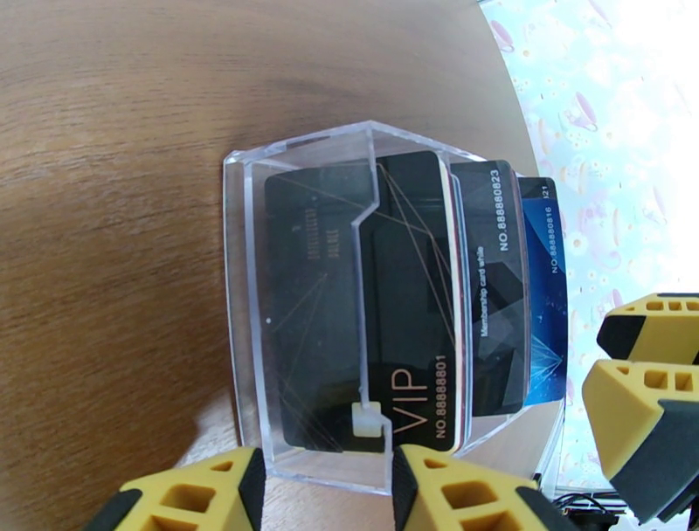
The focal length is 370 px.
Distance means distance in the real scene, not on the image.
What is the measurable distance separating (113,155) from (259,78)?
65mm

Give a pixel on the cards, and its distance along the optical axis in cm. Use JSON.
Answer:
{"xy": [401, 298], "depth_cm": 9.4}

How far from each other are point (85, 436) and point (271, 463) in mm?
62

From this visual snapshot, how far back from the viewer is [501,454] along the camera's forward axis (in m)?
0.284

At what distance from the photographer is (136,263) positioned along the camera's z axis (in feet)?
0.294

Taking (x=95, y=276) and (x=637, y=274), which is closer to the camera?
(x=95, y=276)

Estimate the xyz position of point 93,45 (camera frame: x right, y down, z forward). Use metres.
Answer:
(-0.075, -0.071, 0.077)

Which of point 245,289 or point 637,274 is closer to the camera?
point 245,289

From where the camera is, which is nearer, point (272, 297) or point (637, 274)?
point (272, 297)

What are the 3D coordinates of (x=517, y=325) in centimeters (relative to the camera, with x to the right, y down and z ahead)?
(6.0, 1.6, 10.8)

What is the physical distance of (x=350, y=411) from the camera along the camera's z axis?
0.326ft

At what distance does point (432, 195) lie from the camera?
90 millimetres

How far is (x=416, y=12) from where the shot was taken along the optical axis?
0.756 feet

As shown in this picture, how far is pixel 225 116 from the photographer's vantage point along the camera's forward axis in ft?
0.368

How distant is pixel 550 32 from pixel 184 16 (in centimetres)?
58.6

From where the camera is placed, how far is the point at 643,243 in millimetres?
414

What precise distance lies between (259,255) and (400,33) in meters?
0.192

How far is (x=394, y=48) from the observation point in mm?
194
